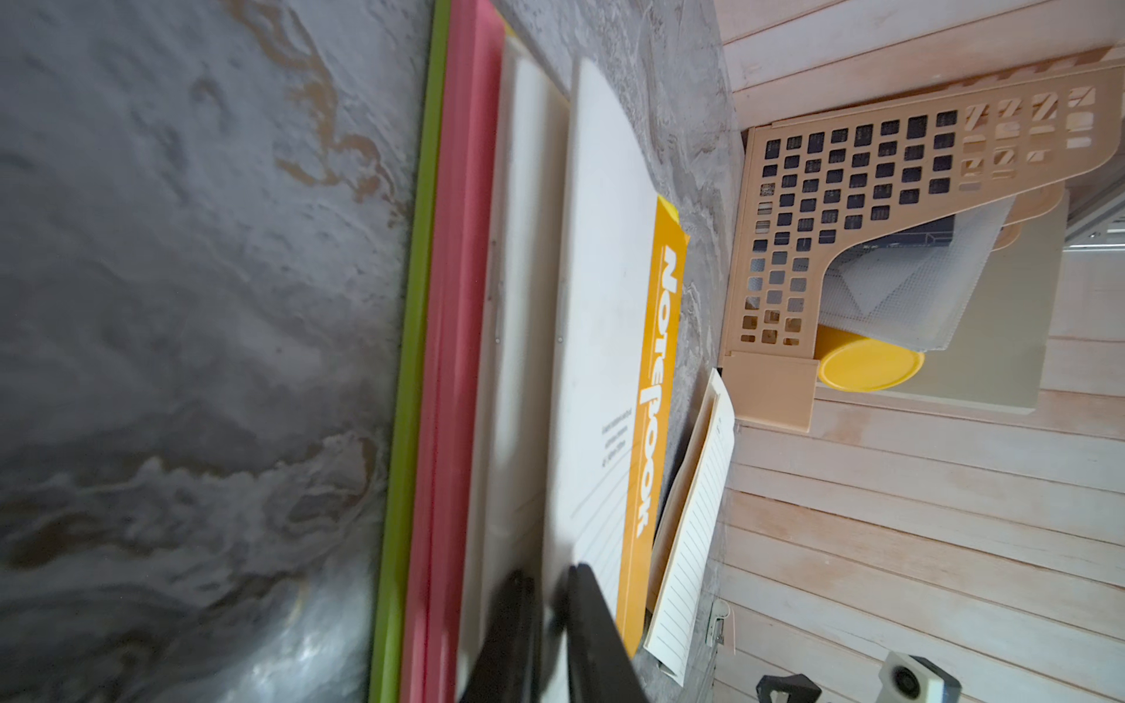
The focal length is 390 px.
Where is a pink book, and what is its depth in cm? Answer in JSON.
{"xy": [470, 98], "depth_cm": 8.2}
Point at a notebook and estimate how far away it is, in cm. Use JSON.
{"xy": [689, 518], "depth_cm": 31.4}
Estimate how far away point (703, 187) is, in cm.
31.3
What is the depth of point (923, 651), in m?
0.609
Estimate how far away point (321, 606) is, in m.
0.083
